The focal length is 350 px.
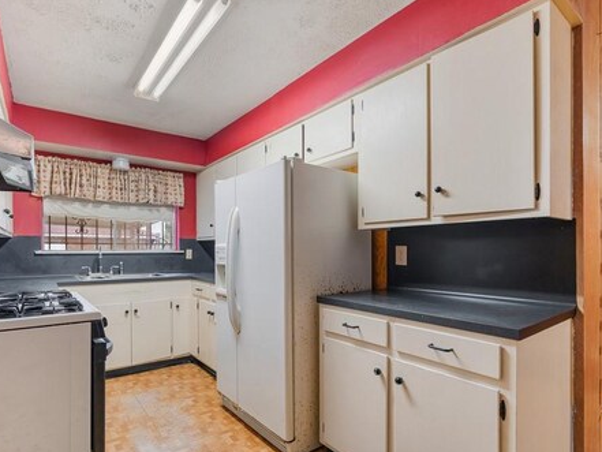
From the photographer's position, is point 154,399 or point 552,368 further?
point 154,399

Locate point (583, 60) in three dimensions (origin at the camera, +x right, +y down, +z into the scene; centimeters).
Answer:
(121, -71, 171)

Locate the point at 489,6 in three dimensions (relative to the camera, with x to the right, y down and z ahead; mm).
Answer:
(820, -965, 1722)

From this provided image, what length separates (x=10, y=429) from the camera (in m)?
1.16

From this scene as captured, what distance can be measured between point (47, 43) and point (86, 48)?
0.77 feet

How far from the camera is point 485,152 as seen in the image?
166cm

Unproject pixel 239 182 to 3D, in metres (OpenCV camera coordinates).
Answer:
(-0.42, -0.29, 2.35)

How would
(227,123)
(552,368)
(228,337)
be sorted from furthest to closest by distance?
(227,123), (228,337), (552,368)

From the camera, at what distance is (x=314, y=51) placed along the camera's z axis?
2.51 metres

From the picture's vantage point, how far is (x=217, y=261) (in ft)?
8.42

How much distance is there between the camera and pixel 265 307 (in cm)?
207

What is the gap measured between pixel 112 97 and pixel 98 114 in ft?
1.52

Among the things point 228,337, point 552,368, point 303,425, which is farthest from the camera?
point 228,337

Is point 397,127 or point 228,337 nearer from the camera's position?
point 397,127

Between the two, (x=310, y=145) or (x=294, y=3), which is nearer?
(x=294, y=3)

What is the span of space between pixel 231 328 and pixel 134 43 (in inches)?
78.9

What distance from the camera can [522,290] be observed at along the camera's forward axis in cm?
188

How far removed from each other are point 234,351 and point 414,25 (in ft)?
7.35

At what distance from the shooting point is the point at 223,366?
248cm

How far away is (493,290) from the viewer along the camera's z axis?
2.00m

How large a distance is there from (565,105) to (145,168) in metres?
3.76

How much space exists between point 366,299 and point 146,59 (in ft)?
7.21

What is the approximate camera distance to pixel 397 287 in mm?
2397
